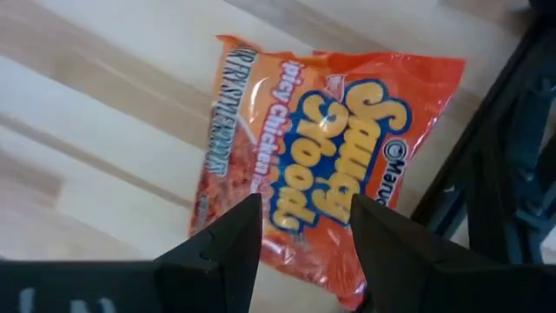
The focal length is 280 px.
The off-center distance of the red Maruchan packet seen at x=326, y=152 from the gripper centerline is 0.010 m right.
The gripper's remaining advance to be level with the red Maruchan packet seen at x=326, y=152 is 0.035 m.
